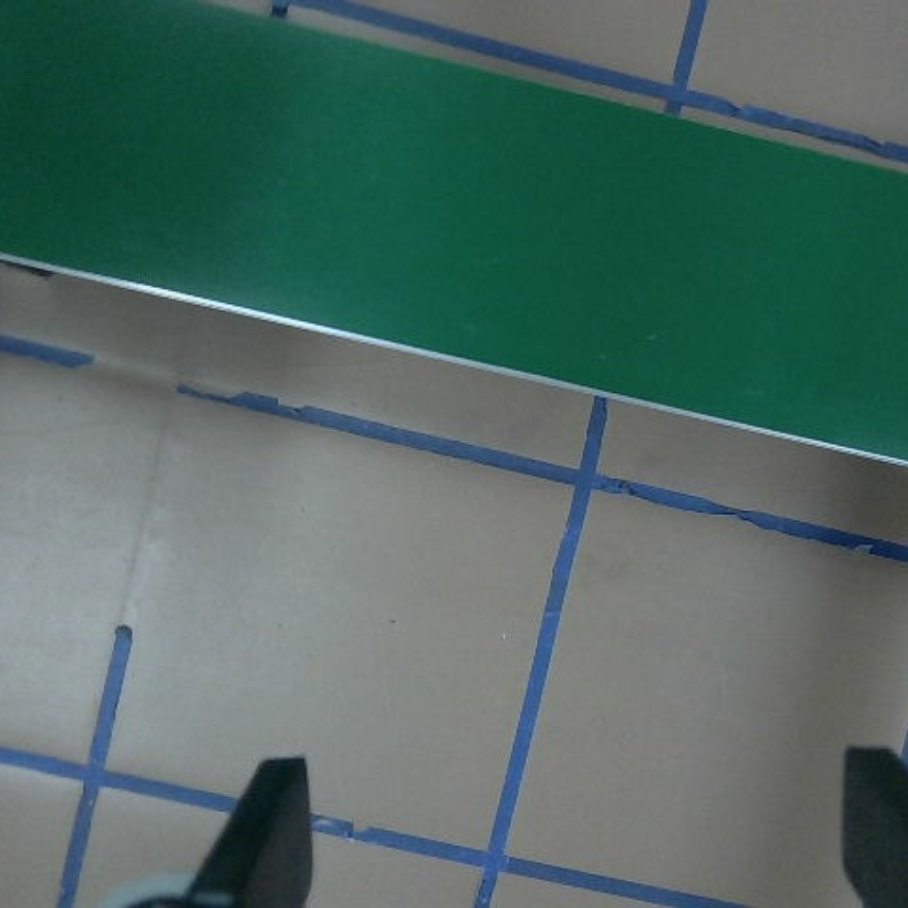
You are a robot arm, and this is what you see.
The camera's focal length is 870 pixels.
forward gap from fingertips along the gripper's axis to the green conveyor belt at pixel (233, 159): 30.6 centimetres.
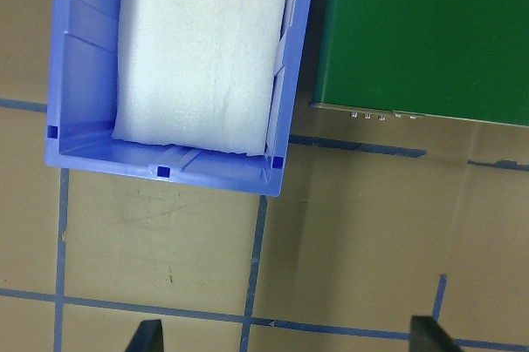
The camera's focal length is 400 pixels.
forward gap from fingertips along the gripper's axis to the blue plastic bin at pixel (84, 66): 21.4 centimetres.
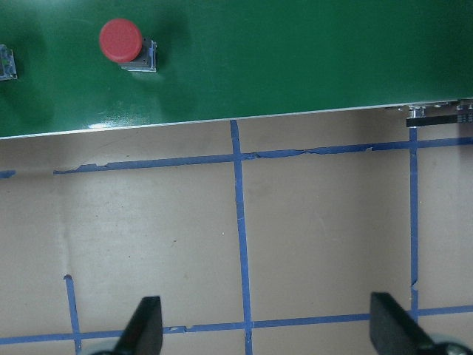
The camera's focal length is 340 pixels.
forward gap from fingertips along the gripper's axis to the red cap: 16.8 centimetres.
